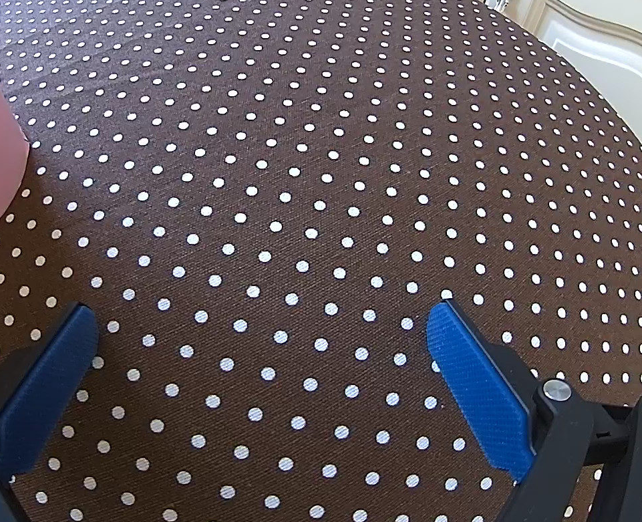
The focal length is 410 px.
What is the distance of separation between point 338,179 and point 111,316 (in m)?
0.094

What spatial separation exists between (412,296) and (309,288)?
34 millimetres

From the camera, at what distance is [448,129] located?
0.566 feet

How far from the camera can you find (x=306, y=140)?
15.9 centimetres

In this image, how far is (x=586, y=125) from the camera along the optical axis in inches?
7.57

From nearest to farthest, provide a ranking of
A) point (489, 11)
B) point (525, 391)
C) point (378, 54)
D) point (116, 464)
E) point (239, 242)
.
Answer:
point (525, 391) < point (116, 464) < point (239, 242) < point (378, 54) < point (489, 11)

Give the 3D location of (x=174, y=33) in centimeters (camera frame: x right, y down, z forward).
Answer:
(-7.5, -11.8, 18.3)

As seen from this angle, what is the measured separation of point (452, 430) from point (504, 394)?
0.045 metres

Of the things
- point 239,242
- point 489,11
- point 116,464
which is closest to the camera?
point 116,464

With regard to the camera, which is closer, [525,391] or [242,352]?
[525,391]

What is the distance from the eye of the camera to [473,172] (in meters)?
0.163

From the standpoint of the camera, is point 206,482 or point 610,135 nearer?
point 206,482

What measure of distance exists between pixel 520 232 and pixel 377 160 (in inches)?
2.58

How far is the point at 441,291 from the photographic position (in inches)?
5.41

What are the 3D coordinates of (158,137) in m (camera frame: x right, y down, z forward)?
(-0.065, -0.049, 0.151)

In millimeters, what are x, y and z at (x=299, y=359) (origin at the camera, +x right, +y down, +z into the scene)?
(-6, 30, 122)

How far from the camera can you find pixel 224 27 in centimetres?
18.9

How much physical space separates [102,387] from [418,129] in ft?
0.515

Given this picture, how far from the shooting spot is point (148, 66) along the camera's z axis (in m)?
0.169

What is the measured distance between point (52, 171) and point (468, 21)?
255 mm

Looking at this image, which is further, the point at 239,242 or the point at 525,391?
the point at 239,242

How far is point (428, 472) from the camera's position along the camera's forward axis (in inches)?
4.35

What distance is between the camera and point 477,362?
92 millimetres
